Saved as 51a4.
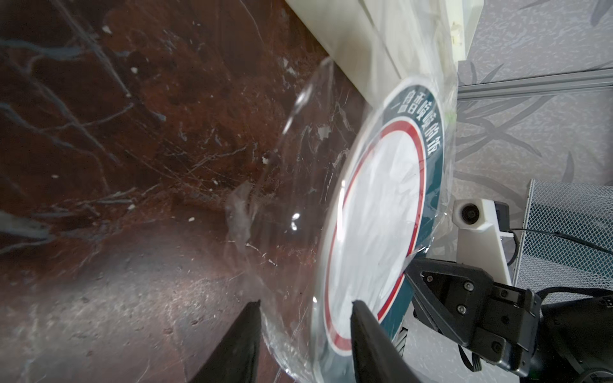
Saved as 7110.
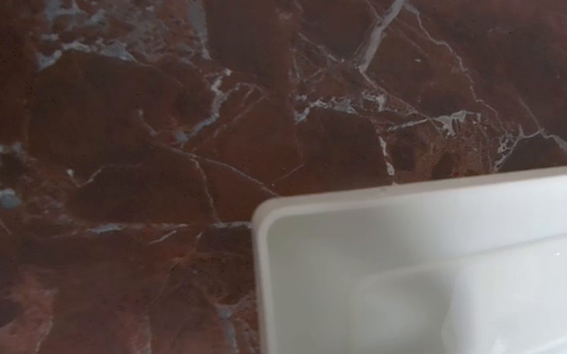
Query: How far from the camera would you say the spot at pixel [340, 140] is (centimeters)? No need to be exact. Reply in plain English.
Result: Measured from the camera, the spot at pixel [340, 140] is 18 centimeters away.
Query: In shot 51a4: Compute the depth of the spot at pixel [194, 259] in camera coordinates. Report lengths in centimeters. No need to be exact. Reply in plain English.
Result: From the lens, the spot at pixel [194, 259] is about 14 centimeters away.
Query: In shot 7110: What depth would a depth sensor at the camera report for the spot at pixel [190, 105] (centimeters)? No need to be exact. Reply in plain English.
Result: The estimated depth of the spot at pixel [190, 105] from the camera is 17 centimeters.
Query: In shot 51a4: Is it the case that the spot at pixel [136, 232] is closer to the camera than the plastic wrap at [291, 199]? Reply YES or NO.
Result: YES.
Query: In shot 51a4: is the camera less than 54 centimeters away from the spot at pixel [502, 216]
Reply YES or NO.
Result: YES.
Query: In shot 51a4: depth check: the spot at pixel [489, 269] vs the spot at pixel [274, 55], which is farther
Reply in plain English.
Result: Of the spot at pixel [489, 269] and the spot at pixel [274, 55], the one with the larger depth is the spot at pixel [489, 269].
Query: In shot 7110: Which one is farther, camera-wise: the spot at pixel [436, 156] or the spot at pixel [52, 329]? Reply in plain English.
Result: Given the spot at pixel [436, 156] and the spot at pixel [52, 329], the farther one from the lens is the spot at pixel [436, 156].
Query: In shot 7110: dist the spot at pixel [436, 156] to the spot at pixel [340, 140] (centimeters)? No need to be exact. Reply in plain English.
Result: The spot at pixel [340, 140] lies at a distance from the spot at pixel [436, 156] of about 5 centimeters.
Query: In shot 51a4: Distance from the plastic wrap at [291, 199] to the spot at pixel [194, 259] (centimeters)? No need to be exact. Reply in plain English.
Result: The estimated distance from the plastic wrap at [291, 199] to the spot at pixel [194, 259] is 9 centimeters.
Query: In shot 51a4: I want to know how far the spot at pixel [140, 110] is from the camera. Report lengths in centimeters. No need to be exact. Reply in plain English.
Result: The distance between the lens and the spot at pixel [140, 110] is 10 centimeters.
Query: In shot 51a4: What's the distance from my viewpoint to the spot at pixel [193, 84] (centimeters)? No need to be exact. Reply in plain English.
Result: The distance between the lens and the spot at pixel [193, 84] is 12 centimeters.
